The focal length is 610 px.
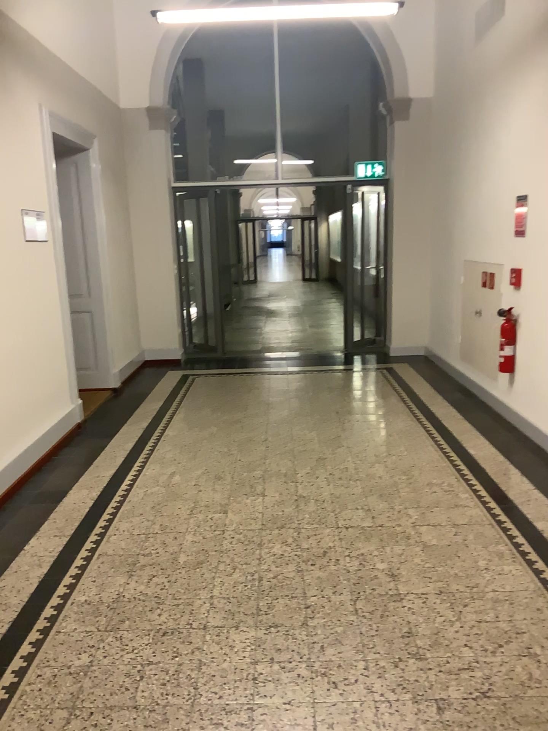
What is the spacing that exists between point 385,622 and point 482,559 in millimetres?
690

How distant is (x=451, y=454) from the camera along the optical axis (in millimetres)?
4105

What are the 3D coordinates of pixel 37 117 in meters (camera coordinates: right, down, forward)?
(-1.69, -1.72, 4.34)

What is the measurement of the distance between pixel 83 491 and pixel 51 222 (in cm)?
206

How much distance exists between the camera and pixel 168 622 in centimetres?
242

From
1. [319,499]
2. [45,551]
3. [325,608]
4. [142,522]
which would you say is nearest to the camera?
[325,608]

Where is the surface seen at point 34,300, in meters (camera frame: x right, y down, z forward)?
(-1.68, -0.41, 4.26)

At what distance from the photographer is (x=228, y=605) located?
8.27ft

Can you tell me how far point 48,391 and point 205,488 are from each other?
1.47 m

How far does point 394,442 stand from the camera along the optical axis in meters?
4.37

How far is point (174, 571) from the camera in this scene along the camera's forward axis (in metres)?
2.79

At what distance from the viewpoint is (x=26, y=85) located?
13.8 ft

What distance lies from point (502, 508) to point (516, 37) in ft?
11.1

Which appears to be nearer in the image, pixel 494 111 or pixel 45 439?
pixel 45 439

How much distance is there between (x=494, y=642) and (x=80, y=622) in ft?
5.28

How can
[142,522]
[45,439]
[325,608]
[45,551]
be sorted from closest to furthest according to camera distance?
1. [325,608]
2. [45,551]
3. [142,522]
4. [45,439]

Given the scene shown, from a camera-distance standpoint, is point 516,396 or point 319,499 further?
point 516,396

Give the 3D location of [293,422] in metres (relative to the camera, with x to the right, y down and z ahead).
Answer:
(0.17, 0.53, 4.91)

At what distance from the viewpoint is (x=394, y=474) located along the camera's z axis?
12.5 ft

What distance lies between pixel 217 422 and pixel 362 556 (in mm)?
2313

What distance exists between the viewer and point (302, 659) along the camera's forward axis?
220 centimetres

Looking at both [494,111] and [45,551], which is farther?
[494,111]

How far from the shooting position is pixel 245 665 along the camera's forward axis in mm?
2180
